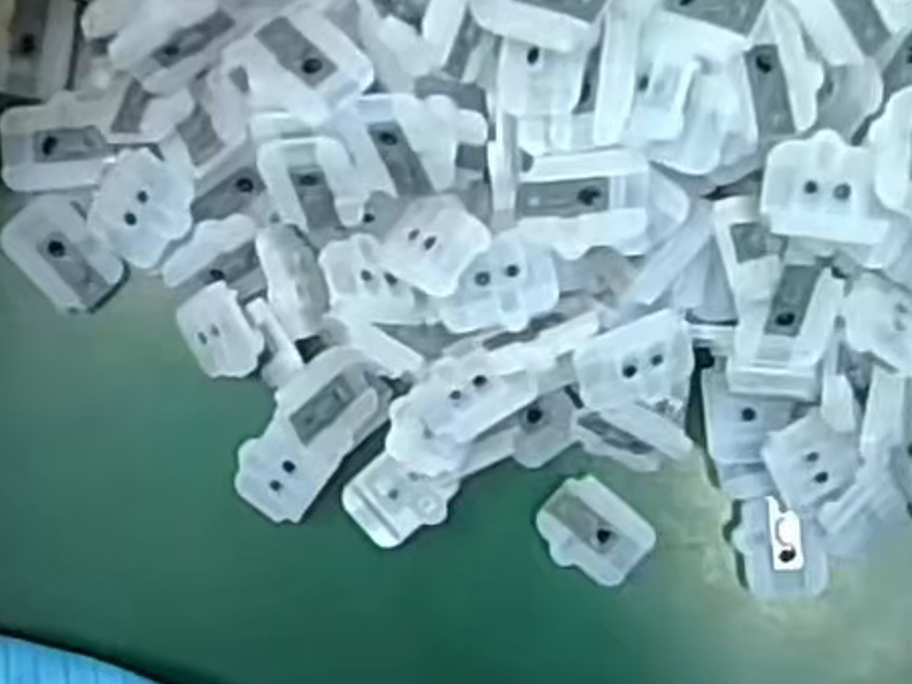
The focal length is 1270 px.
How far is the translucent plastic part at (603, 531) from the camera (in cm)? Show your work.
Edge pixels: (550, 495), (635, 573)
Physical span ~ 2.3 cm
Span in the image = sqrt((635 - 550)**2 + (573 - 495)**2) = 115 px
Distance from the camera = focal length * physical span / span in the image = 1270 * 2.3 / 115 = 25.4 cm
